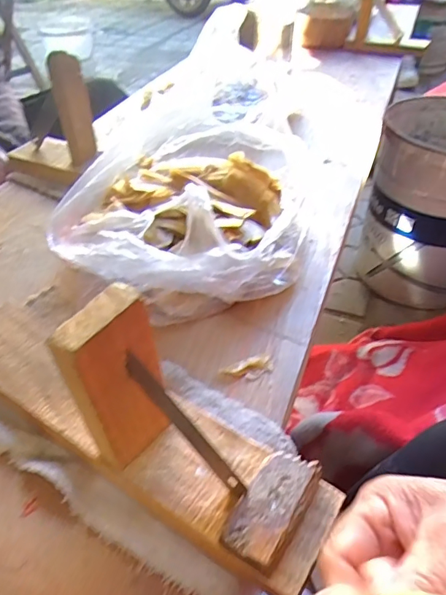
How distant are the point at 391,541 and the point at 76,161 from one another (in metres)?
0.487

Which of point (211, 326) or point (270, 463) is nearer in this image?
point (270, 463)

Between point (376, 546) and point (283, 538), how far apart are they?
45 millimetres

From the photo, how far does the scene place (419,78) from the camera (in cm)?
233.3

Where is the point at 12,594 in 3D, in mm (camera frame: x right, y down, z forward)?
(-104, 146, 230)

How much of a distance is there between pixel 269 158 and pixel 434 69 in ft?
7.789

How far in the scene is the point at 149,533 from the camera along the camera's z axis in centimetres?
24.6

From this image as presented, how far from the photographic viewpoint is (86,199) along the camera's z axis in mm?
401

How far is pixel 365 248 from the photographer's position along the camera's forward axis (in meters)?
1.068

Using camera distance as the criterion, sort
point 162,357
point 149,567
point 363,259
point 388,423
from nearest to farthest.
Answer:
point 149,567 < point 162,357 < point 388,423 < point 363,259

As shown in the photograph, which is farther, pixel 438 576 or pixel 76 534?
pixel 76 534

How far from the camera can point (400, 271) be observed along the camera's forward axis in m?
1.003

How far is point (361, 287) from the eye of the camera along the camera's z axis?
110.2 cm

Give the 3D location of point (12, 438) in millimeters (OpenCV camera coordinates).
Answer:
(-129, 87, 287)

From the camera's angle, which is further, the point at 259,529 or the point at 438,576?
the point at 259,529

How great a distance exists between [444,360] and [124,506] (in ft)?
2.145

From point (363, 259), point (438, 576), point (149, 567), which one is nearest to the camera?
point (438, 576)

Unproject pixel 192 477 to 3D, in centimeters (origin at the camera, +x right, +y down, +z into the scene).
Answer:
(-1.6, 9.7, 25.0)

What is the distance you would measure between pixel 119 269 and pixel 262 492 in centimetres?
19.1

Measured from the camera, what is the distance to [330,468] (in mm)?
573

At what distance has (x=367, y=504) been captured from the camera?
202 millimetres

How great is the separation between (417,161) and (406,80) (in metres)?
1.693

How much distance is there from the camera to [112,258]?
1.134 ft
